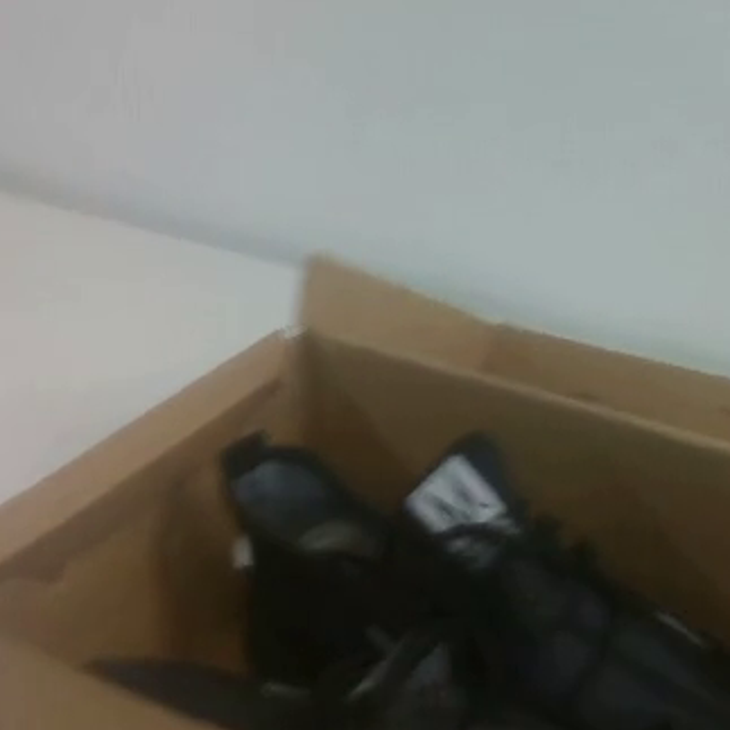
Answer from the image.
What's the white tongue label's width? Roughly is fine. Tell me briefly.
It's about 3 cm across.
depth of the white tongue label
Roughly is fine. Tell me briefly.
Roughly 50 cm from the viewpoint.
